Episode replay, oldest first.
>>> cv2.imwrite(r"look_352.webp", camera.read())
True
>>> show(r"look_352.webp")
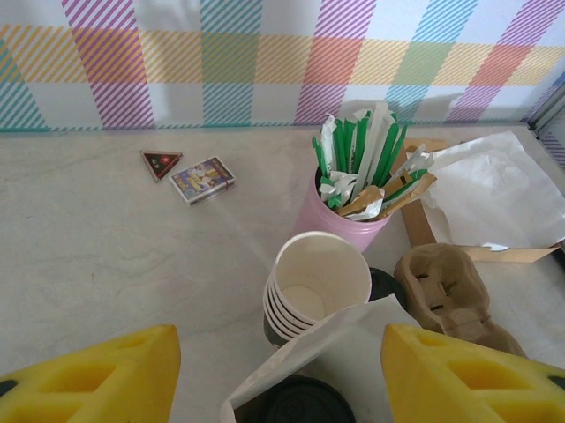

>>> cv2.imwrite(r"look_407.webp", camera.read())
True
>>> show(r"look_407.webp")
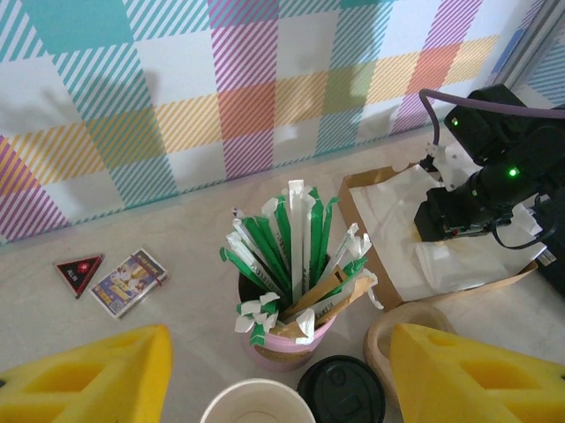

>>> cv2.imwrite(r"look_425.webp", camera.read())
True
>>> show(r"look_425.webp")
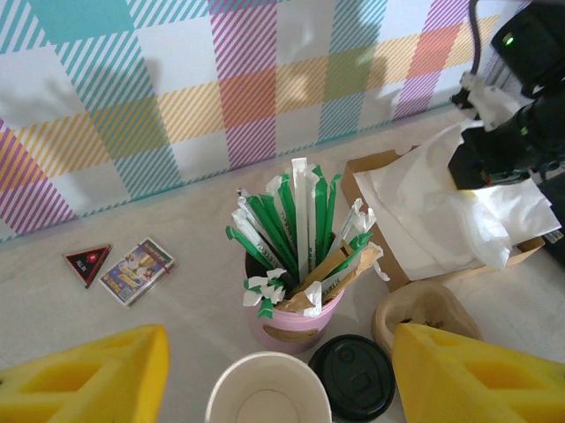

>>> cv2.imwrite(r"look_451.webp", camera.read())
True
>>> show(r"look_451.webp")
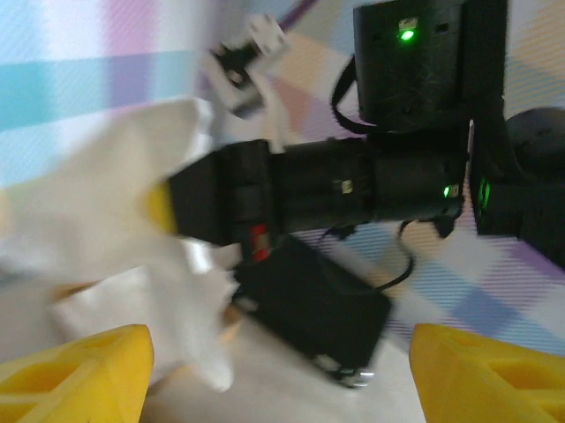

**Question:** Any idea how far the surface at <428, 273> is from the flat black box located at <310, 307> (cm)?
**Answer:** 24.5

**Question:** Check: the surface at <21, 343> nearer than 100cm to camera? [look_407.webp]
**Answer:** yes

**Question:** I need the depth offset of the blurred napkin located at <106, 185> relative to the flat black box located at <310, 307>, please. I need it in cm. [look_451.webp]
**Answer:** -38.9

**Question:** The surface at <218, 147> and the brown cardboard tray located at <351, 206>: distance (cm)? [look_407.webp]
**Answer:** 23.0

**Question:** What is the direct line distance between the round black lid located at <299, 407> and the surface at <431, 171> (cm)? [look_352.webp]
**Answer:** 47.9

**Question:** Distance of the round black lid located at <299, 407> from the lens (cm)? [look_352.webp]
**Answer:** 27.9

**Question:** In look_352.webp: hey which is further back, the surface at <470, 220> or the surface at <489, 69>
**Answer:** surface at <489, 69>

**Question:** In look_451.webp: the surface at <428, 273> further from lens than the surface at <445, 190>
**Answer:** yes

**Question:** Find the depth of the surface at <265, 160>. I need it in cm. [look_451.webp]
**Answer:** 19.0

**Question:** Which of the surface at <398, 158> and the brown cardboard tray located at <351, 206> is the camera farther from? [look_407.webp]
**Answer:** surface at <398, 158>

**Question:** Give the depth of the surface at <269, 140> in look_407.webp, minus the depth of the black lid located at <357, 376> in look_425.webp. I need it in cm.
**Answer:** 23.1

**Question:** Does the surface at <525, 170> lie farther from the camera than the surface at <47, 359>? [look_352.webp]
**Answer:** yes

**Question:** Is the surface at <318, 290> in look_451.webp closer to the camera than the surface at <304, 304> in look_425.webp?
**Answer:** no

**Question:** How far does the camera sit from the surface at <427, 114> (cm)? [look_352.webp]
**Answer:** 74.1

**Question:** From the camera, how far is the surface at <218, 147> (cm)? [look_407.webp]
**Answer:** 55.6

